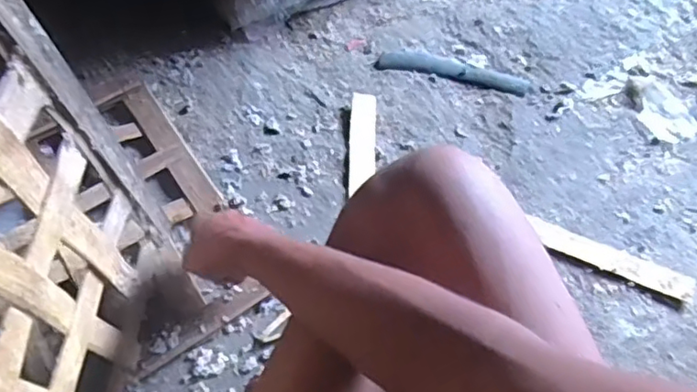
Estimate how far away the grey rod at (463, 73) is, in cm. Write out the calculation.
Edge pixels: (379, 57), (532, 86)
Actual size ≈ 21.1 cm
Size in the image = sqrt((532 - 379)^2 + (86 - 57)^2) = 156 px
Focal length ≈ 610 px
Distance = focal length * actual size / size in the image = 610 * 21.1 / 156 = 82.5 cm
